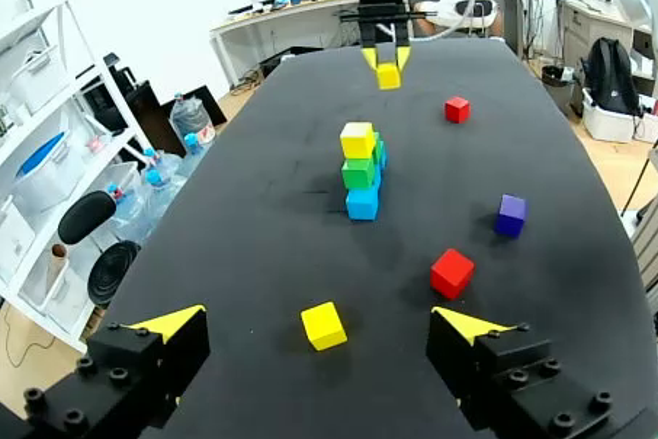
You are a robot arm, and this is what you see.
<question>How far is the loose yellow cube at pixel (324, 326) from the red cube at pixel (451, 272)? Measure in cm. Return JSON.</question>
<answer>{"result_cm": 12.2}</answer>
